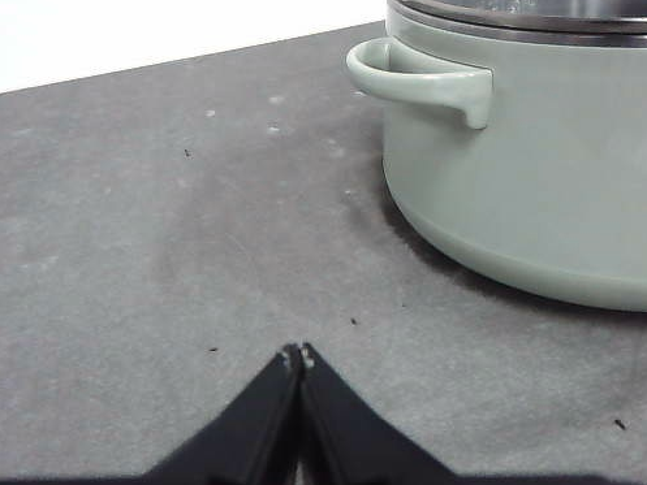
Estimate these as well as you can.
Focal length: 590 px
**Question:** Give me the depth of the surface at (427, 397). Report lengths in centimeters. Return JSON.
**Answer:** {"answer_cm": 26.4}

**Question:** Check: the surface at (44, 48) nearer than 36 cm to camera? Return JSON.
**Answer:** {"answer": false}

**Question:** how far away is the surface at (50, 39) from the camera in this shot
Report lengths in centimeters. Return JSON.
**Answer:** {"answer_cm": 67.7}

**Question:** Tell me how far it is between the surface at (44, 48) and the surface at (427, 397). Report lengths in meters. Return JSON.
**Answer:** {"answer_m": 0.632}

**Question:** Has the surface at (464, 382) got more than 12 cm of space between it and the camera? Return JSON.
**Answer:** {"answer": true}

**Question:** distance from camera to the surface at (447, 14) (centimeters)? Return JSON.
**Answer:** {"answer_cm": 24.8}

